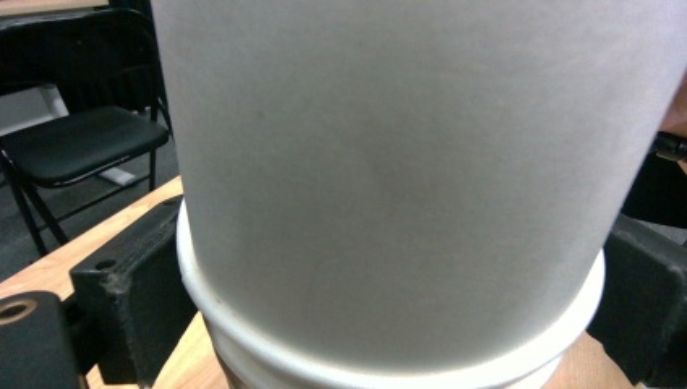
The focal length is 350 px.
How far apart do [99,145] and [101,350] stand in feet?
3.76

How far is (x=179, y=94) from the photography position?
44 millimetres

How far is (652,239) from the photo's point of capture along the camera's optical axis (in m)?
0.07

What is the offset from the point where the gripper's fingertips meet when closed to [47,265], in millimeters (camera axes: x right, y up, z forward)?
(-345, -74, 283)

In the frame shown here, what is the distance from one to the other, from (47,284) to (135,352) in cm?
41.6

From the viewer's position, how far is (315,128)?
0.116 ft

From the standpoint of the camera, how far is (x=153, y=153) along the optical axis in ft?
4.14

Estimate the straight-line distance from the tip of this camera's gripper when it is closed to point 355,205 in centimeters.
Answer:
7.5

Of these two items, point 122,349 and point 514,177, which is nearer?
point 514,177

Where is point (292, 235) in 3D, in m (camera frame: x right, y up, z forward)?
(-0.006, -0.005, 0.042)

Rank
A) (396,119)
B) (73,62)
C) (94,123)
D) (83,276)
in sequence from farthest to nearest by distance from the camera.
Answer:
(94,123) → (73,62) → (83,276) → (396,119)

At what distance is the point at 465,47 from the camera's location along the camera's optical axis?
0.03m

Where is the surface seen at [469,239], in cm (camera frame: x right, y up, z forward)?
(1.4, -0.5, 3.9)

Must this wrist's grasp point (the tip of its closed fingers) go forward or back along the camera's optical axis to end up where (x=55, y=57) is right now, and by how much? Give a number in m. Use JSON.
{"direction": "forward", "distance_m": 0.679}

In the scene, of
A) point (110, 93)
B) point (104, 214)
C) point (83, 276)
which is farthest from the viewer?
point (110, 93)

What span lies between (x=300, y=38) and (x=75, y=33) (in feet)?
3.33

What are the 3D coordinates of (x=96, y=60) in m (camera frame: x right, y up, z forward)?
(-0.604, 0.328, 0.856)

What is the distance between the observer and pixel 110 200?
147.9 cm

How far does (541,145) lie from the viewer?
3.5cm

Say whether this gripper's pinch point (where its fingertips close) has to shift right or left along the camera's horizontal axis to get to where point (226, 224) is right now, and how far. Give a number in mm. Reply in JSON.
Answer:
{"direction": "left", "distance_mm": 26}

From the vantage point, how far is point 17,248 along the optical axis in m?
1.28

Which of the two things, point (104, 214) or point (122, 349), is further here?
point (104, 214)

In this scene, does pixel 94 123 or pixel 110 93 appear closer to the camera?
pixel 94 123

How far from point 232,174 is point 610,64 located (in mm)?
41

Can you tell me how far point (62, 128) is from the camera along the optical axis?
42.52 inches
